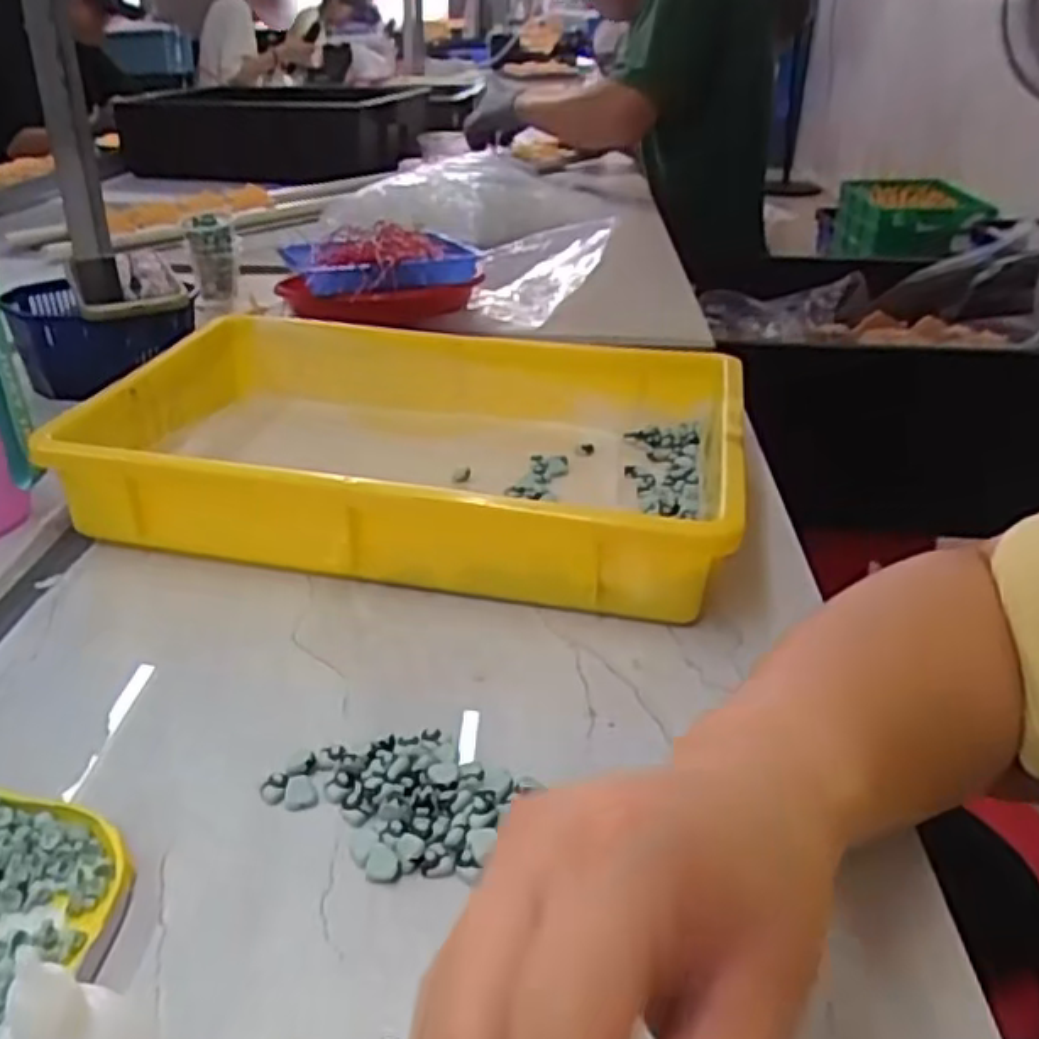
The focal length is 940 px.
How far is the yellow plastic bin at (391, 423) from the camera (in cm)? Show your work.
Endpoints: (31, 436), (745, 526)
Physical size ≈ 42.7 cm
Size in the image = √((745 − 31)² + (526 − 436)²) = 720 px
Depth = focal length × physical size / size in the image = 940 × 42.7 / 720 = 55.7 cm
